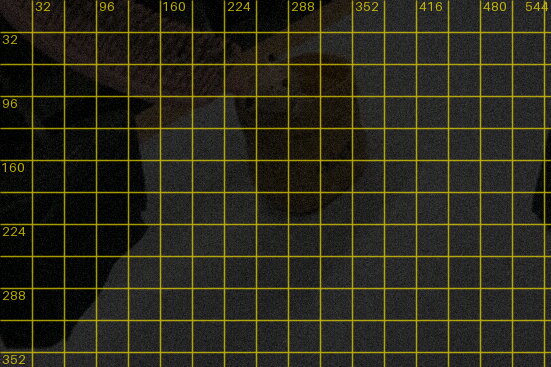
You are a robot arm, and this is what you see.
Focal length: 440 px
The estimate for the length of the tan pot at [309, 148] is 10.6 cm.
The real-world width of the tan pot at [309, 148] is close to 7.4 cm.
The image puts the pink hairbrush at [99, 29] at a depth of 19.4 cm.
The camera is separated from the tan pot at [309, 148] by 26.1 cm.
